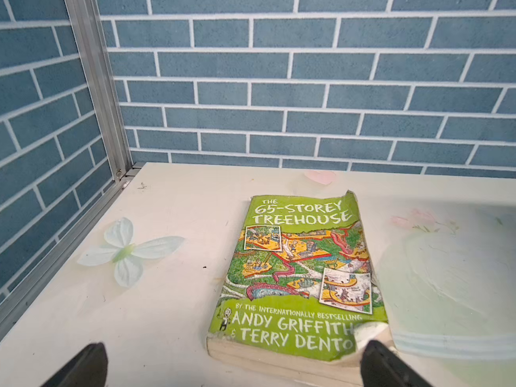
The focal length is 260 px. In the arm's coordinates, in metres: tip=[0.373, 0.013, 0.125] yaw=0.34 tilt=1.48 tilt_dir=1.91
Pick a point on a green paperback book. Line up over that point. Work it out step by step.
Green paperback book: pixel (301, 277)
Going straight down, the gripper lands: below the picture
Offset right in the picture ≈ 0.061 m
Offset up in the picture ≈ 0.108 m
Picture right, in the arm's axes = (cos(yaw), sin(yaw)) = (cos(0.34), sin(0.34)) = (0.943, 0.333)
Picture up, in the arm's axes = (-sin(yaw), cos(yaw)) = (-0.333, 0.943)
Move = offset right × picture right + offset up × picture up = 0.061 × (0.943, 0.333) + 0.108 × (-0.333, 0.943) = (0.022, 0.122) m
Goal = tip + move = (0.373, 0.013) + (0.022, 0.122) = (0.395, 0.135) m
Distance to move = √(0.022² + 0.122²) = 0.124 m
Lined up before the move (within 0.02 m)? 0.124 ≥ 0.02, so no
